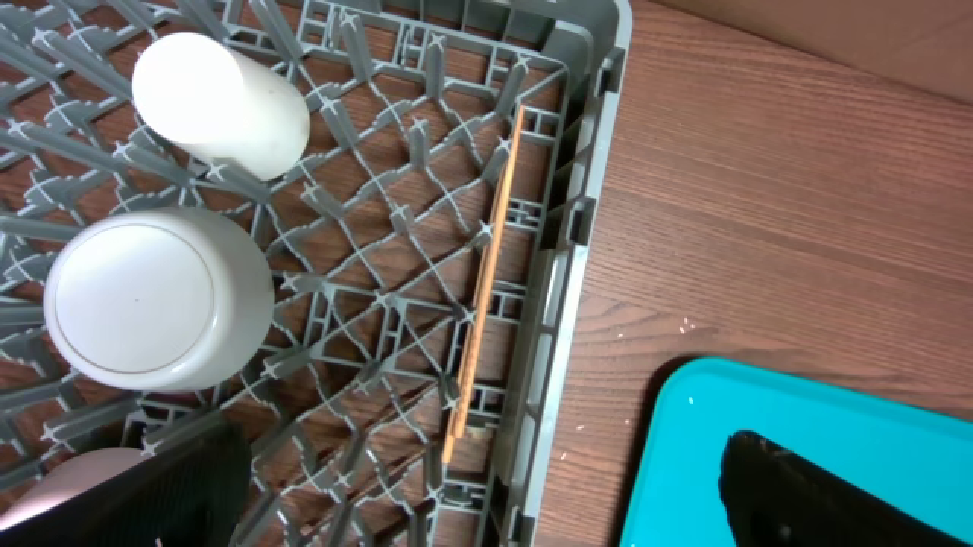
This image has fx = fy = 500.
1. Does the width of the cup seen at x=221, y=104 exceed 3 centimeters? True or false?
true
2. From the camera, how far is the bowl seen at x=152, y=297 in cm? No need to be exact.
26 centimeters
